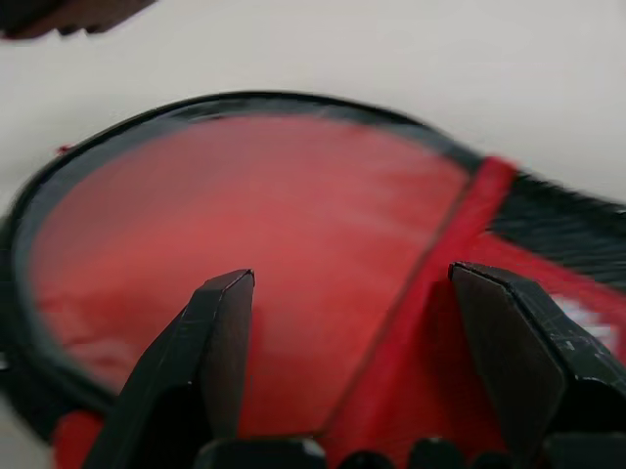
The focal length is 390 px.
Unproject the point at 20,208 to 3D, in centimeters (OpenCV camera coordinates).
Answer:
(-10.0, -1.0, 13.1)

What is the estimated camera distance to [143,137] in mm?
159

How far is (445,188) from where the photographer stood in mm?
141

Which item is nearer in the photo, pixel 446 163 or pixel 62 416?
pixel 62 416

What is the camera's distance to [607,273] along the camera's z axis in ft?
0.376

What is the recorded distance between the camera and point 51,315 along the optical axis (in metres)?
0.099

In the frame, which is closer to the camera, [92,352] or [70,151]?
[92,352]

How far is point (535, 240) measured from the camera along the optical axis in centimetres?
12.4

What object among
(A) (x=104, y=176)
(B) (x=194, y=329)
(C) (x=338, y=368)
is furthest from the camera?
(A) (x=104, y=176)

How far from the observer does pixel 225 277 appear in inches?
3.46

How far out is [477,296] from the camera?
0.088 meters

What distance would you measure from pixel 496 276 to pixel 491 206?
0.187 feet

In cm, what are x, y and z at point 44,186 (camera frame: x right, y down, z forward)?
(-9.7, -1.9, 13.8)

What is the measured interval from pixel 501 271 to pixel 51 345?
0.352 ft

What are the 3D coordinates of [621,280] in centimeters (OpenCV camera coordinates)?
(9.1, 1.3, 11.2)

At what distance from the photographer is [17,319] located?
0.097 meters

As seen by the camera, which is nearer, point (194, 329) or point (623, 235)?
point (194, 329)

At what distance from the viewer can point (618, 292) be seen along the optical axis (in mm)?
110

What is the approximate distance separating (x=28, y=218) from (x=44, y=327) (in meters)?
0.050

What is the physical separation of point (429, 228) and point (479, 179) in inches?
1.20

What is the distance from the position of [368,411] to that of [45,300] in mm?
89

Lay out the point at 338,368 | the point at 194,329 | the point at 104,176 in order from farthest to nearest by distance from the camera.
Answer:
1. the point at 104,176
2. the point at 338,368
3. the point at 194,329

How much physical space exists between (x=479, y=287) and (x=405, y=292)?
1.07 inches
